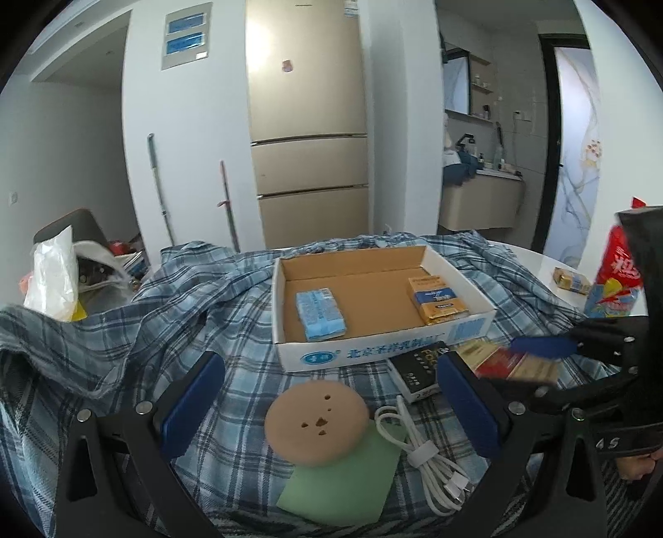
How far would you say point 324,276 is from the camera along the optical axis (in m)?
0.387

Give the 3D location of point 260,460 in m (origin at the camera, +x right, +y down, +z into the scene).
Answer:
(-0.054, 0.137, 0.151)

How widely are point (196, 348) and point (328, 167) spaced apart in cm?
101.1

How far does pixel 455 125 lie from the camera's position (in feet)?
4.961

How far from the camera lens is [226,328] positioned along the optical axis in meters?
0.292

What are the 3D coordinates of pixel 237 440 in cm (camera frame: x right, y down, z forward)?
(-7.7, 13.2, 16.7)

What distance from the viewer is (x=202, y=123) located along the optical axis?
47.19 inches

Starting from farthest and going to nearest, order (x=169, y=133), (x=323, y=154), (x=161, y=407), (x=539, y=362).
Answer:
1. (x=169, y=133)
2. (x=323, y=154)
3. (x=539, y=362)
4. (x=161, y=407)

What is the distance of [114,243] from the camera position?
206.7cm

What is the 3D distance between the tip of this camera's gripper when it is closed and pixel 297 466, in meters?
0.105

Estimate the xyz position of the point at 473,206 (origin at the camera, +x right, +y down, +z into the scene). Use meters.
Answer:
(0.910, -0.468, 1.404)

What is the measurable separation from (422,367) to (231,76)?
171.9cm

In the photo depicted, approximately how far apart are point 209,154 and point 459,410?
1685mm

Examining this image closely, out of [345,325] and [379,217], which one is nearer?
[345,325]

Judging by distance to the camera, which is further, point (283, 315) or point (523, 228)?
point (523, 228)

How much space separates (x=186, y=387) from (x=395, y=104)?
5.070 ft

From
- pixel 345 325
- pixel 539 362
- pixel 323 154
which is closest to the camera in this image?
pixel 539 362

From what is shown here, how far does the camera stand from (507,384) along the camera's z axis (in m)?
0.112

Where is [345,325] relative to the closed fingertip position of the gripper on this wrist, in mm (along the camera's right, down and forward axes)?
(16, 19, 164)

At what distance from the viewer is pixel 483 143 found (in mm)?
1619

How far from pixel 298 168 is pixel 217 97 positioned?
2.716 ft

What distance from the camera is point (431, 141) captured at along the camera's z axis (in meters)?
1.168

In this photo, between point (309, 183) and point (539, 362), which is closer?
point (539, 362)

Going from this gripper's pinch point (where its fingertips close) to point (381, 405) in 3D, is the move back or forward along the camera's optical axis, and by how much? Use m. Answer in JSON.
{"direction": "forward", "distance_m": 0.070}

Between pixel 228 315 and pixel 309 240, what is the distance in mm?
946

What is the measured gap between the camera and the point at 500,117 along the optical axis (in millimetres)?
1499

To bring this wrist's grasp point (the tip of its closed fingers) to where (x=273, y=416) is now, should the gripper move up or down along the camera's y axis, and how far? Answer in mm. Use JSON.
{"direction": "down", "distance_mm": 73}
